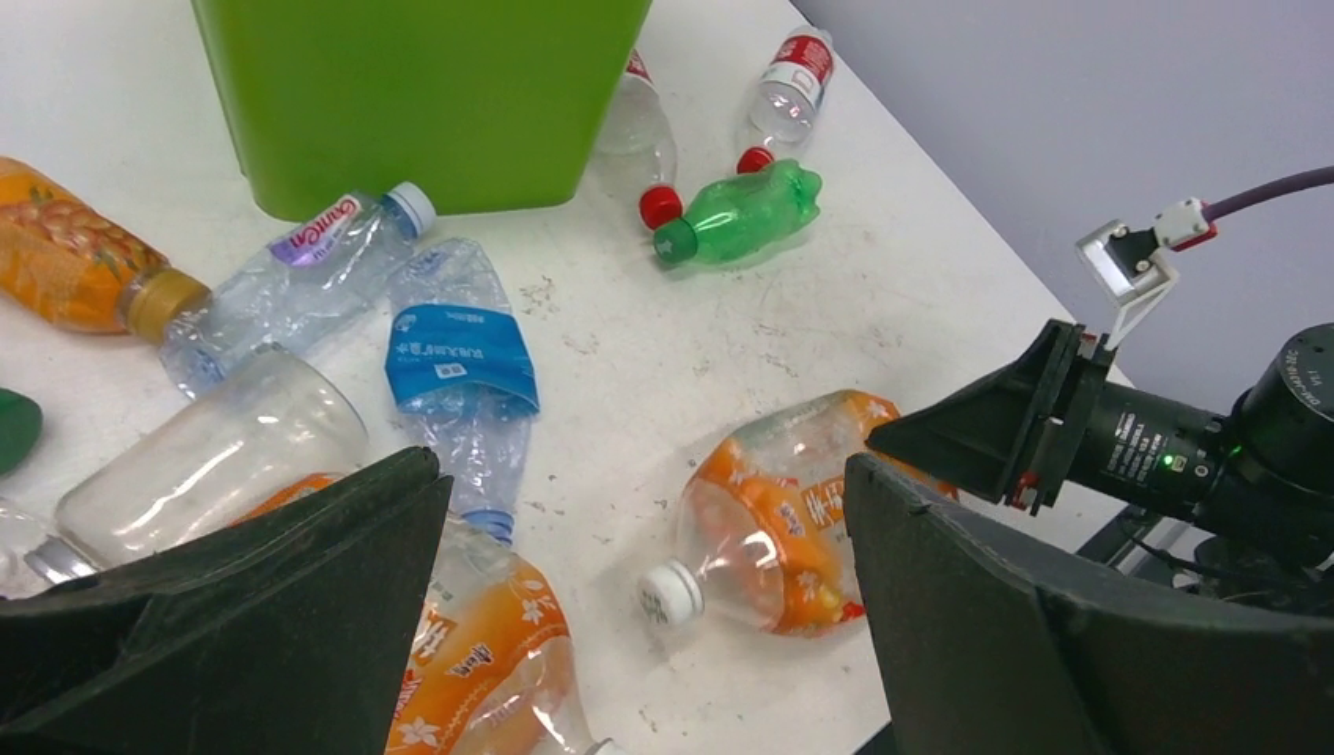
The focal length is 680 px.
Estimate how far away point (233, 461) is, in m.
0.309
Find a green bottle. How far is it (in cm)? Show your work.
Pixel: (752, 208)
Endpoints: (723, 179), (753, 250)
Size in the image = sqrt((753 - 723)**2 + (250 - 179)**2) = 77 px
Physical size ~ 6.0 cm
Depth = focal length * physical size / size in the image = 680 * 6.0 / 77 = 53.0 cm
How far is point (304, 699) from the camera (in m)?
0.093
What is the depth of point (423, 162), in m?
0.438
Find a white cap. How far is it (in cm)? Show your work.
Pixel: (669, 585)
Endpoints: (655, 566), (683, 622)
Size in the image = sqrt((683 - 655)**2 + (622 - 566)**2) = 63 px
Physical size ~ 3.2 cm
Depth = focal length * physical size / size in the image = 680 * 3.2 / 63 = 34.5 cm
